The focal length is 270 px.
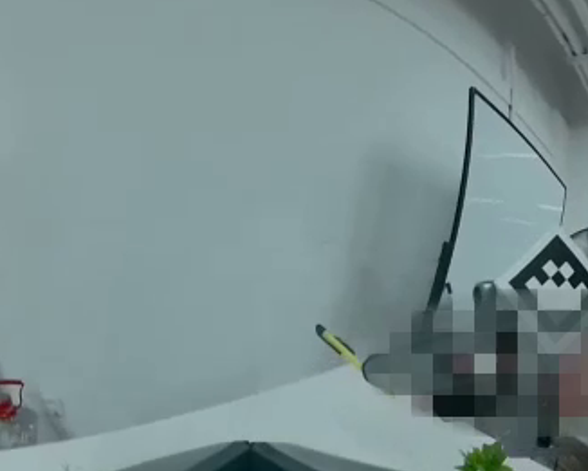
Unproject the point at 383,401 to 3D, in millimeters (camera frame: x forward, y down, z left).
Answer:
(537, 361, -217)

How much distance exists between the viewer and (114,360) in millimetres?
733

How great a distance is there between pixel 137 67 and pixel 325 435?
107.3 centimetres

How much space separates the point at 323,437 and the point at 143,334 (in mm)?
688

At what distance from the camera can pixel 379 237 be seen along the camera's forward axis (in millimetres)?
1159

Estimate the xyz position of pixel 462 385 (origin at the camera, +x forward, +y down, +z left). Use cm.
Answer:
(17.5, 10.5, -13.4)

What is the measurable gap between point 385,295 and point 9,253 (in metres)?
1.45

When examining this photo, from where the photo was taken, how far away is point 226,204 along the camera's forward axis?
875 mm

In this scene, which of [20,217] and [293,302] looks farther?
[293,302]

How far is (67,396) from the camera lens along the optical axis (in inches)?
25.55

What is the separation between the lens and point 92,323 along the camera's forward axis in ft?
2.30

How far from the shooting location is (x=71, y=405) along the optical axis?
65.2cm

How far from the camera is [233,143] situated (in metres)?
0.87

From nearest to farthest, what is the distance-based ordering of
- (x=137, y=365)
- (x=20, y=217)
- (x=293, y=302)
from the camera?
(x=20, y=217)
(x=137, y=365)
(x=293, y=302)

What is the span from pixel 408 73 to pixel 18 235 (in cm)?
159.0

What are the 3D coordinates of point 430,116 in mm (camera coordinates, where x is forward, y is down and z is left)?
(1229, -559, -622)

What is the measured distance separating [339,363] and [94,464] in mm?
1088

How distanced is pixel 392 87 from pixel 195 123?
2.663ft

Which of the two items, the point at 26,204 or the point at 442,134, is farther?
the point at 442,134

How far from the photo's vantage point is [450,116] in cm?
129.0

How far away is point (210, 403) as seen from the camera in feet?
2.93

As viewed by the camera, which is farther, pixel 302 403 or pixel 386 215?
pixel 386 215

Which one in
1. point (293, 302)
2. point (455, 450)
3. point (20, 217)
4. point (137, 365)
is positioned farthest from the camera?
point (293, 302)
